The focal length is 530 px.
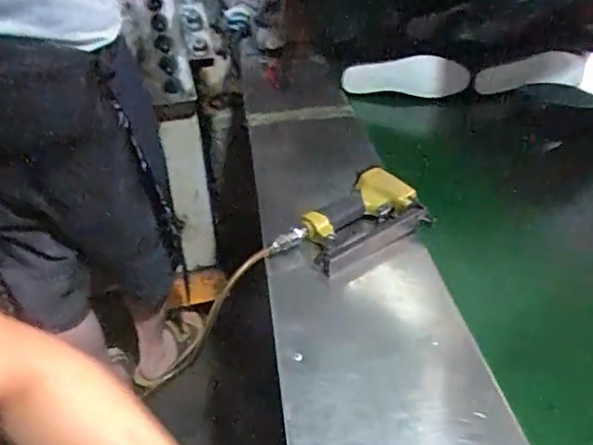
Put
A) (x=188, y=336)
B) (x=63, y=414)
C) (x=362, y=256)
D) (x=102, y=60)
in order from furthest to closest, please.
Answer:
(x=188, y=336) > (x=102, y=60) > (x=362, y=256) > (x=63, y=414)

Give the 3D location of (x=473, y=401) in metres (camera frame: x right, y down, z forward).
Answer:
(0.177, 0.179, 0.528)

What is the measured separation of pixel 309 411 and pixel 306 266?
0.221 metres

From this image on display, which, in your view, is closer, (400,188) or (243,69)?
(400,188)

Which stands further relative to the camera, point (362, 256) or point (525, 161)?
point (525, 161)

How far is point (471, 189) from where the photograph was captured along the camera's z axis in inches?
51.05

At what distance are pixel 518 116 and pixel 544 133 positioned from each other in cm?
6.3

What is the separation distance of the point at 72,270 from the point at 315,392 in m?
0.664

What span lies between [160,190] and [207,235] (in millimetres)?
691

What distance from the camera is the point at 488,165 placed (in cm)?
123.5

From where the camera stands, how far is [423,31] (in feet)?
3.229

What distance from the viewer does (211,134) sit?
5.020 ft

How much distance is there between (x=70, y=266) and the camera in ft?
3.352

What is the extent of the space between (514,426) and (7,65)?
32.89 inches

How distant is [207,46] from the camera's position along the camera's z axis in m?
1.366

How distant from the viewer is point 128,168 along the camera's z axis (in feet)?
3.006

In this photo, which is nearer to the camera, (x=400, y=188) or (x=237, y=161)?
(x=400, y=188)

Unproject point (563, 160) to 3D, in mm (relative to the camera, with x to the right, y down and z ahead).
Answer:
(559, -130, 1104)

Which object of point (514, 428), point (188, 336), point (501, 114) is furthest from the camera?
point (188, 336)

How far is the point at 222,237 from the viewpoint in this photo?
1.661m

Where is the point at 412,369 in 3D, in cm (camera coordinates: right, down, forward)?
(12.6, 15.9, 57.1)

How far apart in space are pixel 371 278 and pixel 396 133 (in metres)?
0.748

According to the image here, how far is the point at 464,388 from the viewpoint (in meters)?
0.543
